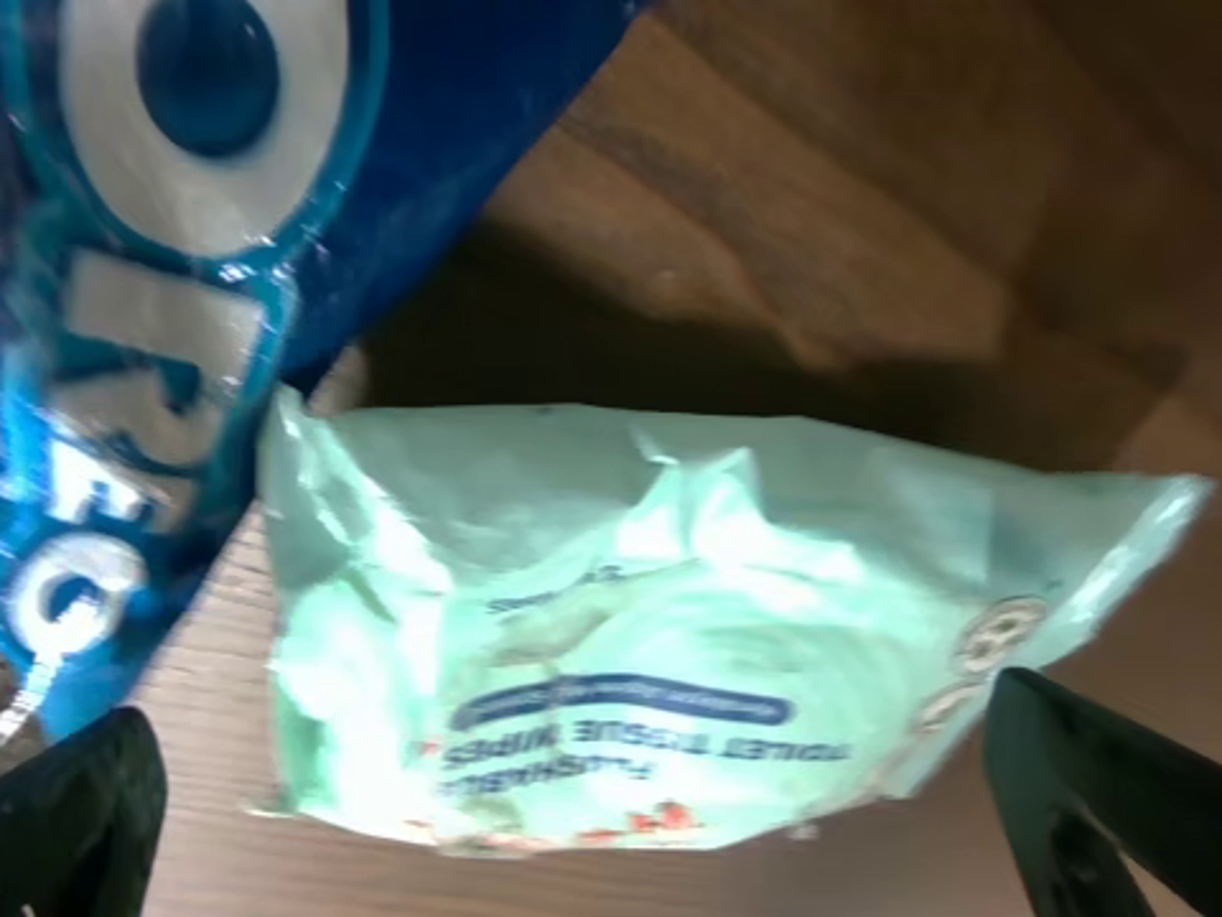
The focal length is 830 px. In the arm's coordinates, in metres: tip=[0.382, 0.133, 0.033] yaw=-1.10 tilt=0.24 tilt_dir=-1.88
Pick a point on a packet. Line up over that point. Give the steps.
Packet: pixel (655, 622)
Going straight down, the gripper lands at: (532, 672)
Offset right in the image ≈ 0.018 m
Offset up in the image ≈ 0.002 m
Image right, in the arm's axes = (cos(yaw), sin(yaw)) = (cos(-1.10), sin(-1.10)) = (0.454, -0.891)
Image up, in the arm's axes = (-sin(yaw), cos(yaw)) = (0.891, 0.454)
Move = offset right × image right + offset up × image up = 0.018 × (0.454, -0.891) + 0.002 × (0.891, 0.454) = (0.010, -0.015) m
Target = tip + move = (0.382, 0.133) + (0.010, -0.015) = (0.392, 0.118) m
Distance to move = √(0.010² + (-0.015)²) = 0.018 m
Lined up before the move (within 0.02 m)? 0.018 < 0.02, so yes
